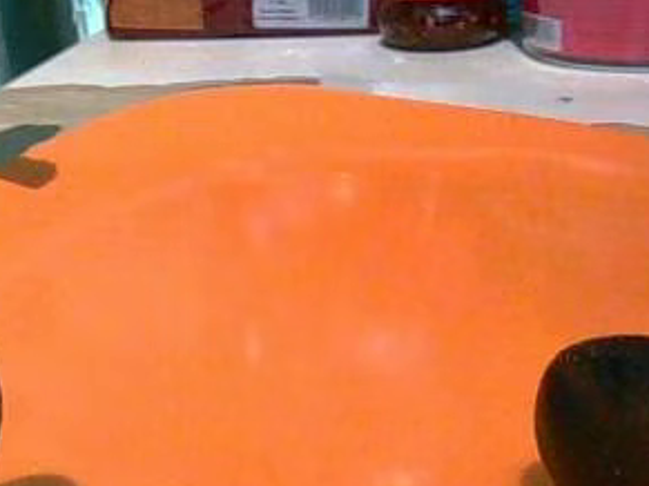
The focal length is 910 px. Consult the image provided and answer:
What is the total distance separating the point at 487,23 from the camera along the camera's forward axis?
0.468 meters

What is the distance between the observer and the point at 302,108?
0.297 m

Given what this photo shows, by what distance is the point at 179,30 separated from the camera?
1.761 ft

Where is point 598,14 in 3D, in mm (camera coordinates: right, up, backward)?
(114, 96, -402)

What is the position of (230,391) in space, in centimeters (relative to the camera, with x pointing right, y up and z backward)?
(-1.7, -2.6, -15.6)

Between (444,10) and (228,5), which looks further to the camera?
(228,5)

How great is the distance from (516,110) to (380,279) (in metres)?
0.178

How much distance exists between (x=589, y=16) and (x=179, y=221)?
24.4 centimetres

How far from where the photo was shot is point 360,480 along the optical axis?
0.429ft

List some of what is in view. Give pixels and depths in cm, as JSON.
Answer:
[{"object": "plate", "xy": [328, 317], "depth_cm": 18.3}]

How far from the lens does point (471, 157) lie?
260mm

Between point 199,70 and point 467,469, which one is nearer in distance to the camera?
point 467,469

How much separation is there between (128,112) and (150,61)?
0.209 meters

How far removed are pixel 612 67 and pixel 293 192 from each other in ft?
0.708

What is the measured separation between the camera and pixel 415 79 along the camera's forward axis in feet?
1.363

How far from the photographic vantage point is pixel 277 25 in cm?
52.6

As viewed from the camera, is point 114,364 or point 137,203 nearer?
point 114,364

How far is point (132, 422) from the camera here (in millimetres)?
145
